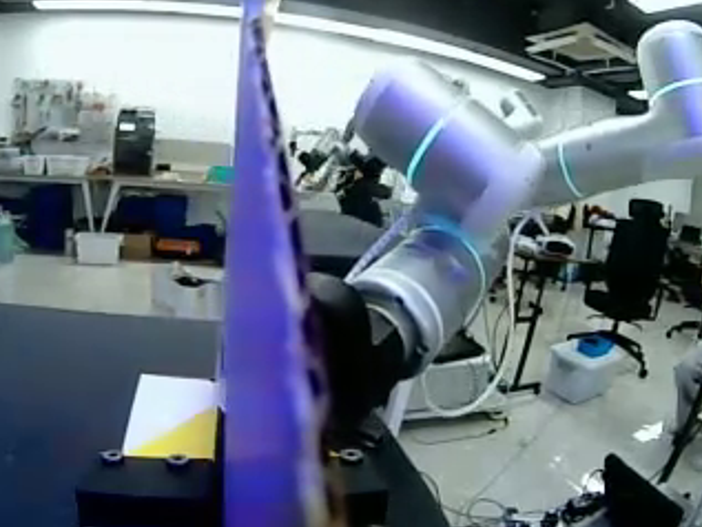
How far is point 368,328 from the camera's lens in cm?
30.4

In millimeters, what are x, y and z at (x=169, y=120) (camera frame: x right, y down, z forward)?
(-1763, -1435, 4240)

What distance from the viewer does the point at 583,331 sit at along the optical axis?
3.620m

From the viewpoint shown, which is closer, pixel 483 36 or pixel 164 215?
pixel 164 215

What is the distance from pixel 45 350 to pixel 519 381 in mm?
2261

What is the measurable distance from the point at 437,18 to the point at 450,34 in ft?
0.723

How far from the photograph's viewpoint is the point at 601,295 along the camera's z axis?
2956 mm

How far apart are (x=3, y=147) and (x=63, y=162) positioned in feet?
2.440

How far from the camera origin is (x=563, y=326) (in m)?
3.665

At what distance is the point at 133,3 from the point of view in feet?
12.743

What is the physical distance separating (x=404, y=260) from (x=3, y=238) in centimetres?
376.8

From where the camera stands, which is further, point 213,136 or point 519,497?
point 213,136

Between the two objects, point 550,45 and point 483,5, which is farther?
point 483,5

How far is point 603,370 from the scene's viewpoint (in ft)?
7.580

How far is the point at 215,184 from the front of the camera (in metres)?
4.180

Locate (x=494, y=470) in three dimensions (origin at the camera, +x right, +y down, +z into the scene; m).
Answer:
(0.594, 0.784, 1.632)

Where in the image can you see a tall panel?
[264,390]

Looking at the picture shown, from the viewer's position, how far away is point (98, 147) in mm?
4027
